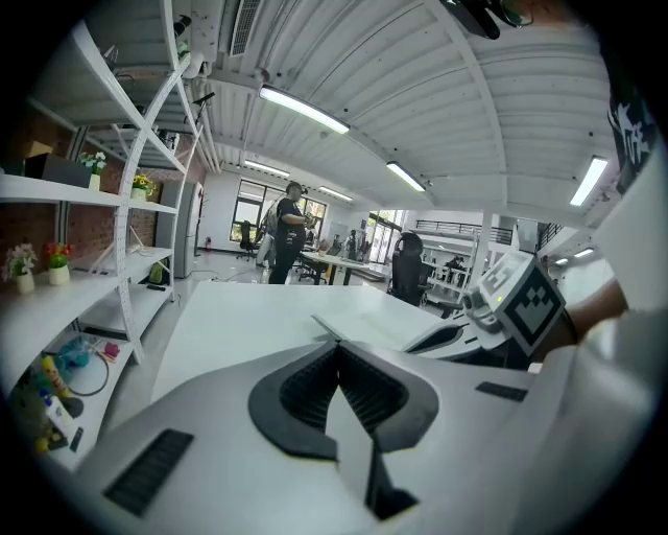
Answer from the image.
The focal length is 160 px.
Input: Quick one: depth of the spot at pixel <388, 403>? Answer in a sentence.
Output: The spot at pixel <388, 403> has a depth from the camera of 7cm.
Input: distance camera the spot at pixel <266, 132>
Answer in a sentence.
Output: The spot at pixel <266, 132> appears at a camera distance of 241cm.
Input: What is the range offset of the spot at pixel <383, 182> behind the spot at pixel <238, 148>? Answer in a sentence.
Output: The range offset of the spot at pixel <383, 182> beyond the spot at pixel <238, 148> is 103cm.
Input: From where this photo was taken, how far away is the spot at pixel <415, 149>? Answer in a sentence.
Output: Relative to the camera, the spot at pixel <415, 149> sits at a depth of 221cm.
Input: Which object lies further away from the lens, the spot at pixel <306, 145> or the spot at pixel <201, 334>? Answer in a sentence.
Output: Checking the spot at pixel <306, 145> against the spot at pixel <201, 334>, the farther from the camera turns out to be the spot at pixel <306, 145>.
